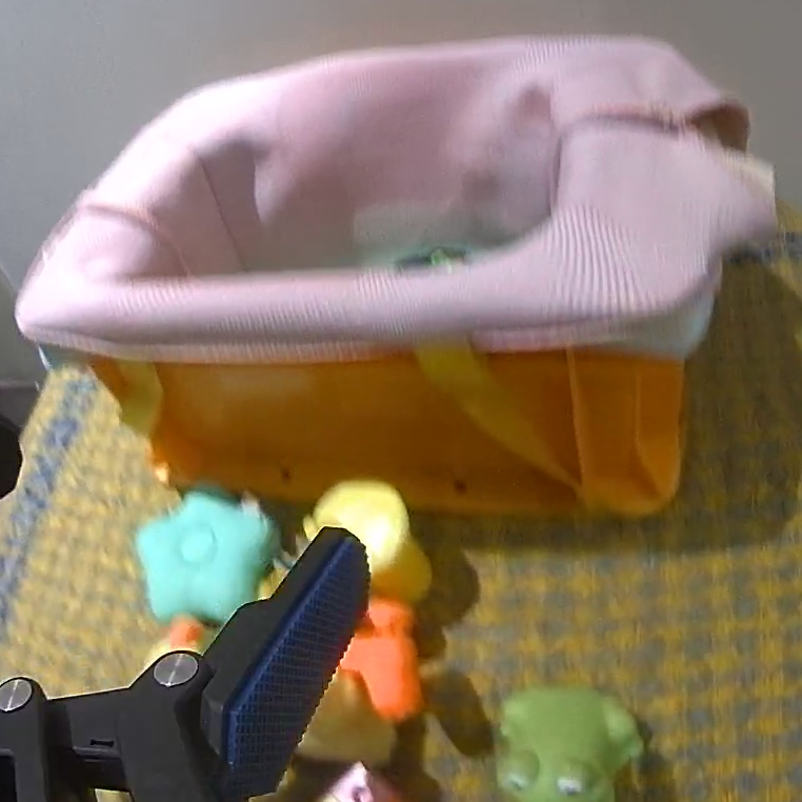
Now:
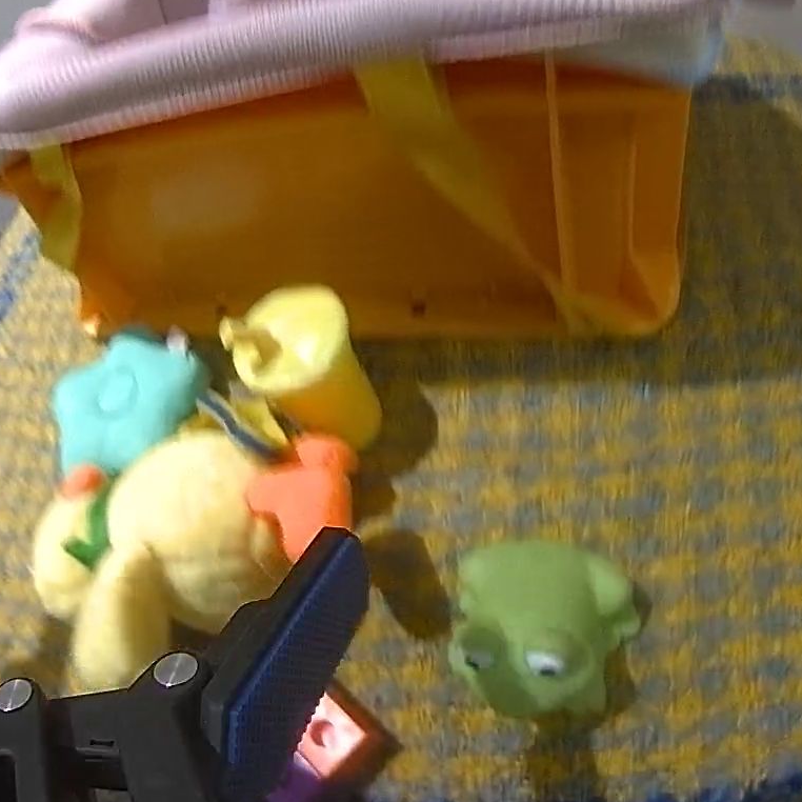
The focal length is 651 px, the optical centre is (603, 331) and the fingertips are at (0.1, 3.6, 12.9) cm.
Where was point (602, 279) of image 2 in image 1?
[615, 467]
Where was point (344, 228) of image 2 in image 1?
[397, 424]
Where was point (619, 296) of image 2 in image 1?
[629, 478]
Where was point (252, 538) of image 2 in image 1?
[344, 694]
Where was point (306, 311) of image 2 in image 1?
[371, 503]
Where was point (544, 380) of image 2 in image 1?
[567, 550]
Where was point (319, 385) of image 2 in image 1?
[386, 569]
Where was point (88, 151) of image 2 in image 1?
[170, 358]
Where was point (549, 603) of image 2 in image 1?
[572, 732]
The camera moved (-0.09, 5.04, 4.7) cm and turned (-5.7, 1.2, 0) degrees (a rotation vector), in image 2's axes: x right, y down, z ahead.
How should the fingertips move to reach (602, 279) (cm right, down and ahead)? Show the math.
In image 1: (615, 467)
Lens distortion: small
Corrected for the turn = (615, 467) rotated by (5.7, -1.2, 0) degrees = (601, 401)
Parallax in y = 401 − 279 = 122 px
Pixels from centre = 401 − 331 = 70 px
Depth = (focal length × move down − pixels from centre × move ahead) ÷ parallax = (651 × 5.04 − 70 × 4.7) ÷ 122 = (3281.04 − 329) ÷ 122 = 2952.04 ÷ 122 = 24.2 cm
Right of the camera = (x − centre x) × depth ÷ focal length = (602 − 603) × 24.2 ÷ 651 = 0.0 cm
Down from the camera = (y − centre y) × depth ÷ focal length = (279 − 331) × 24.2 ÷ 651 = -1.9 cm
Offset = (right, down, depth) − fingertips = (0.0, -1.9, 24.2) − (0.1, 3.6, 12.9) = (-0.1, -5.5, 11.3) cm
Between the fingers? no
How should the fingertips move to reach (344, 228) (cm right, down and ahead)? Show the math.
In image 1: (397, 424)
Lens distortion: too large to triangulate
Depth ≈ 20.6 cm
Right of the camera ≈ -8.8 cm
Down from the camera ≈ -3.5 cm
Offset = (right, down, depth) − fingertips = (-8.8, -3.5, 20.6) − (0.1, 3.6, 12.9) = (-8.9, -7.1, 7.7) cm
Between the fingers? no
